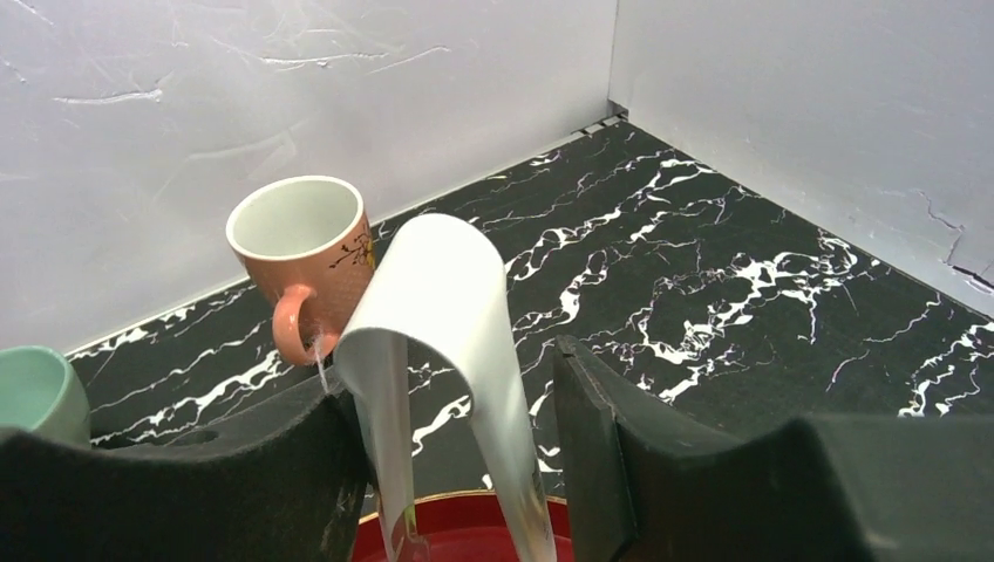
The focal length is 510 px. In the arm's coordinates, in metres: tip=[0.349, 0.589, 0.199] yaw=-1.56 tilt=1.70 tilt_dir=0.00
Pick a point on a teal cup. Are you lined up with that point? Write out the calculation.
Teal cup: pixel (26, 377)
Where the gripper would land if lowered straight down: (497, 558)
Gap right in the image ≈ -0.277 m
Gap up in the image ≈ 0.090 m
Image right, in the arm's axes = (cos(yaw), sin(yaw)) = (cos(-1.56), sin(-1.56)) = (0.011, -1.000)
Image up, in the arm's axes = (-sin(yaw), cos(yaw)) = (1.000, 0.011)
Move = gap right × image right + gap up × image up = -0.277 × (0.011, -1.000) + 0.090 × (1.000, 0.011) = (0.087, 0.278) m
New position = tip + move = (0.349, 0.589) + (0.087, 0.278) = (0.436, 0.867) m
Length of the move = √(0.087² + 0.278²) = 0.291 m
Lined up (within 0.02 m)? 0.291 ≥ 0.02, so no
